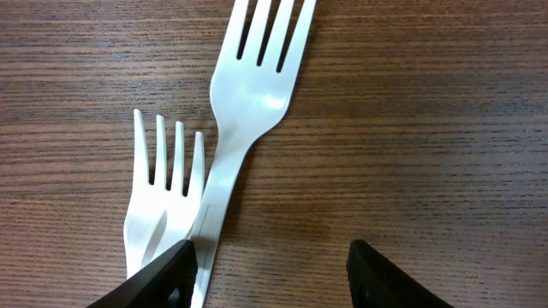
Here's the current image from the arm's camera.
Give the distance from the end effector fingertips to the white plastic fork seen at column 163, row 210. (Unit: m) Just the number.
0.044

